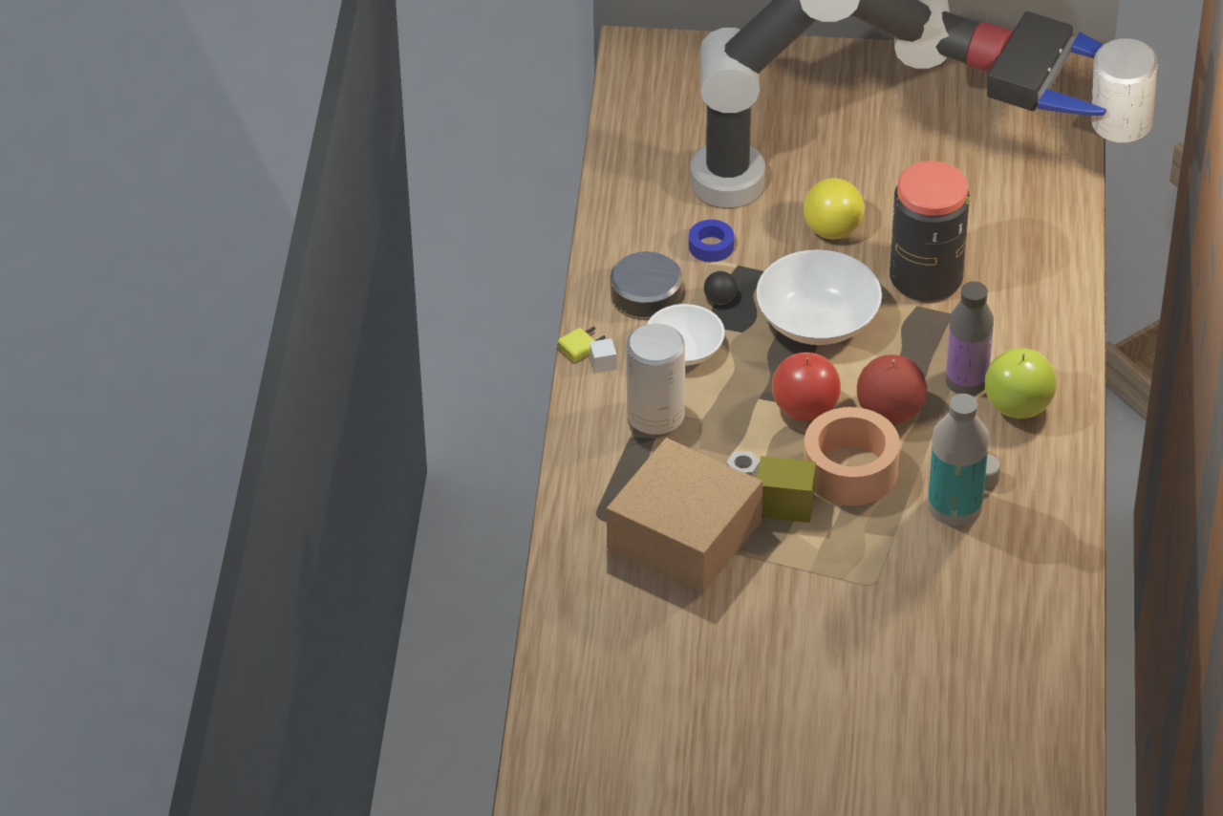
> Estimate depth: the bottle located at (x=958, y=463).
4.12 m.
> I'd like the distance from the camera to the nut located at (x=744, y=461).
4.25 m.
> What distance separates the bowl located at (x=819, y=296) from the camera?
4.43 m.
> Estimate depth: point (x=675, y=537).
4.09 m.
